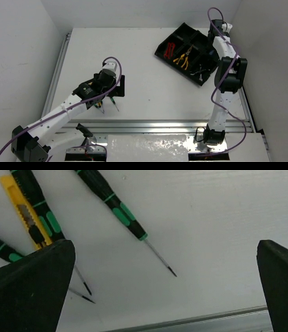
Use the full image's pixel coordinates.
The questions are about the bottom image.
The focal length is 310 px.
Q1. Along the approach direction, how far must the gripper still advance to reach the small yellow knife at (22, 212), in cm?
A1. 9.2cm

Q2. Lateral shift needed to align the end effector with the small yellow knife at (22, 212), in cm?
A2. 13.3cm to the left

